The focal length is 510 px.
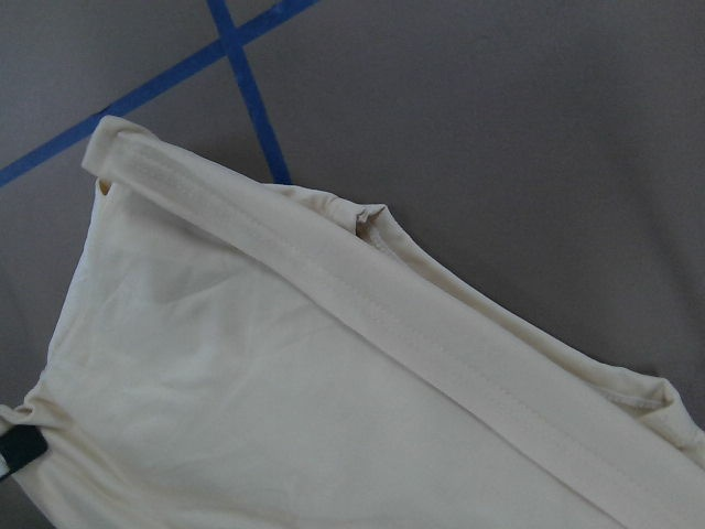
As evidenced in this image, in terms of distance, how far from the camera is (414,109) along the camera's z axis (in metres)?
0.252

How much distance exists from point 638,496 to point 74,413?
303mm

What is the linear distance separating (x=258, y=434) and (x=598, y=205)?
204 mm

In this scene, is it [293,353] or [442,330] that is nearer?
[442,330]

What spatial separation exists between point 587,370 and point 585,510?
62 mm

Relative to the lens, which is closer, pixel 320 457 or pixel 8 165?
pixel 320 457

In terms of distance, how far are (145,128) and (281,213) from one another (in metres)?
0.111

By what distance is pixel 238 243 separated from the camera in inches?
10.39

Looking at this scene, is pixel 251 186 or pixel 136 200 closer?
pixel 251 186

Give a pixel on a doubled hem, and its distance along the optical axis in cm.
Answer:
(364,298), 24.7 cm

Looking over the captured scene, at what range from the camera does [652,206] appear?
0.224 meters

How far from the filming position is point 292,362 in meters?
0.269

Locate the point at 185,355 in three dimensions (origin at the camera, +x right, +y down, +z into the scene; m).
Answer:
(-0.094, 0.052, 0.285)

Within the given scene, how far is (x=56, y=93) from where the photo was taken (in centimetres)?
31.5

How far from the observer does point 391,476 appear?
25.2cm

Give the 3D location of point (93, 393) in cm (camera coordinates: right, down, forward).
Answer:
(-15.6, 7.8, 30.4)

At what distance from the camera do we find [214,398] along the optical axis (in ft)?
0.919

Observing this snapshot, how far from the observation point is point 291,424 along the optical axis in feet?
0.879
